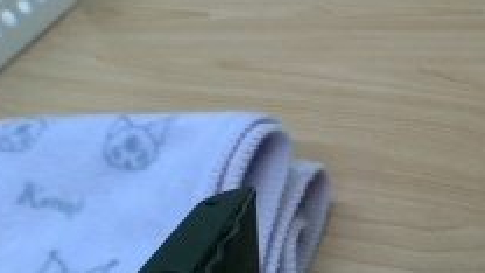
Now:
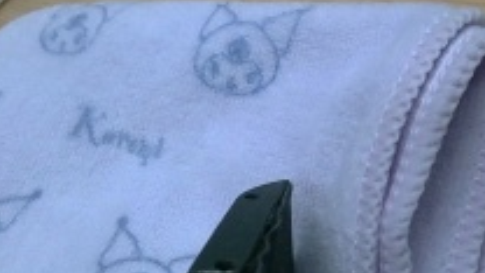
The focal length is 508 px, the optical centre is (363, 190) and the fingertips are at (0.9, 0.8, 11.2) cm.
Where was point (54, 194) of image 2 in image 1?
[5, 241]
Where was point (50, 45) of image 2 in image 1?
[2, 145]
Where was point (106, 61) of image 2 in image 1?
[43, 154]
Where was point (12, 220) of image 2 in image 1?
out of view
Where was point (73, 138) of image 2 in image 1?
[19, 204]
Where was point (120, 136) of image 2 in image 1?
[53, 201]
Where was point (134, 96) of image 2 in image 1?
[63, 175]
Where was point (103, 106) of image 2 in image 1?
[41, 182]
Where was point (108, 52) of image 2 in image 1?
[45, 148]
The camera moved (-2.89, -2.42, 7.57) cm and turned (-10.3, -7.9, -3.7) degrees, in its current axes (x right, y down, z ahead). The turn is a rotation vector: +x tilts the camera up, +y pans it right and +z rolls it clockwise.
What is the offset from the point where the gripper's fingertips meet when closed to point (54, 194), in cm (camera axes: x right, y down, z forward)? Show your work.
Match in image 1: (5, 241)
Lens distortion: small
Without the rotation = (5, 241) rotated by (10.3, 7.9, 3.7) degrees = (101, 130)
Disparity in y = 130 − 194 = -64 px
Pixels from centre = 130 − 190 = -60 px
Depth = (focal length × move down − pixels from centre × move ahead) ÷ disparity = (508 × (-2.42) − (-60) × 7.57) ÷ (-64) = (-1229.36 − (-454.2)) ÷ (-64) = -775.16 ÷ (-64) = 12.1 cm
Right of the camera = (x − centre x) × depth ÷ focal length = (54 − 363) × 12.1 ÷ 508 = -7.4 cm
Down from the camera = (y − centre y) × depth ÷ focal length = (194 − 190) × 12.1 ÷ 508 = 0.1 cm
From the fingertips = (right, down, depth) − fingertips = (-7.4, 0.1, 12.1) − (0.9, 0.8, 11.2) = (-8.3, -0.7, 0.9) cm
Between the fingers? no
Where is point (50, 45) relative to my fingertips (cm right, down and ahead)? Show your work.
Match in image 1: (2, 145)
Lens distortion: small
Without the rotation = (2, 145) rotated by (10.3, 7.9, 3.7) degrees = (95, 38)
Disparity in x = 95 − 50 = 45 px
Pixels from centre = 95 − 363 = -268 px
Depth = (focal length × move right − pixels from centre × move ahead) ÷ disparity = (508 × (-2.89) − (-268) × 7.57) ÷ 45 = (-1468.12 − (-2028.76)) ÷ 45 = 560.64 ÷ 45 = 12.5 cm
Right of the camera = (x − centre x) × depth ÷ focal length = (50 − 363) × 12.5 ÷ 508 = -7.7 cm
Down from the camera = (y − centre y) × depth ÷ focal length = (45 − 190) × 12.5 ÷ 508 = -3.6 cm
From the fingertips = (right, down, depth) − fingertips = (-7.7, -3.6, 12.5) − (0.9, 0.8, 11.2) = (-8.6, -4.4, 1.3) cm
Between the fingers? no
